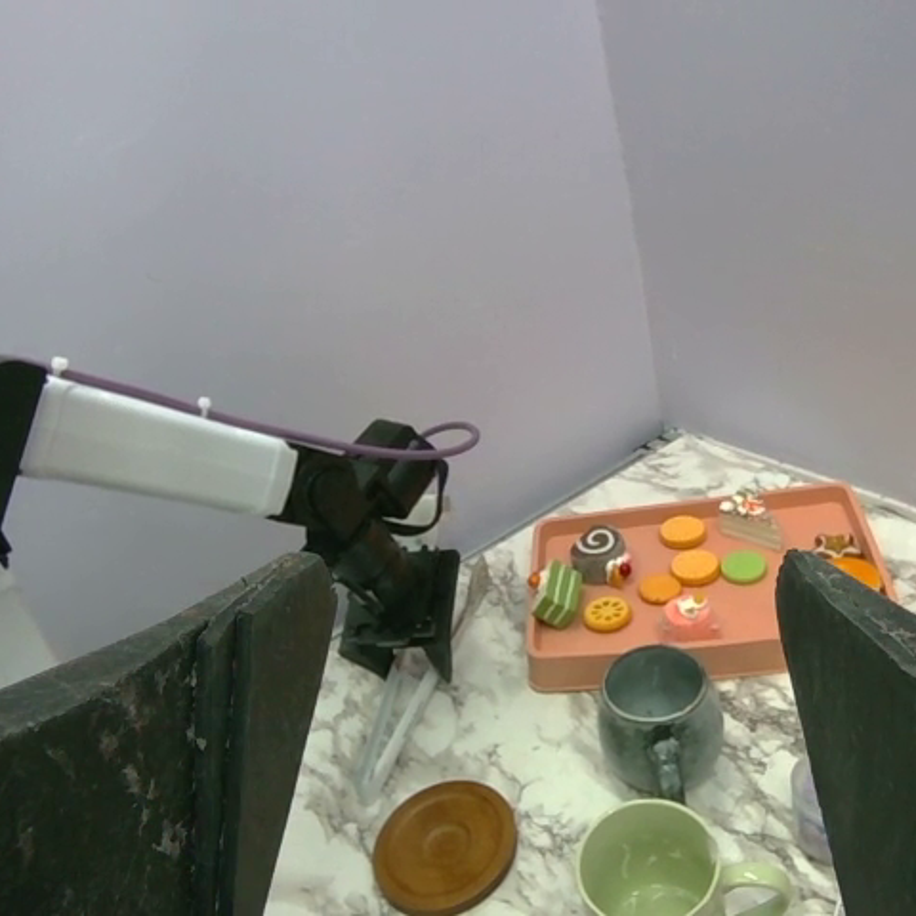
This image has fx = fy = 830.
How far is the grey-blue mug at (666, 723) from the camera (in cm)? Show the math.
True size: about 9.2 cm
Opposite edges: (598, 723), (722, 723)
Size in the image = 722 - 598 = 124 px
Distance from the camera = focal length * true size / size in the image = 830 * 9.2 / 124 = 61.6 cm
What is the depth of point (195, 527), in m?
0.798
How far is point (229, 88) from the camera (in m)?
0.705
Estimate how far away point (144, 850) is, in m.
0.086
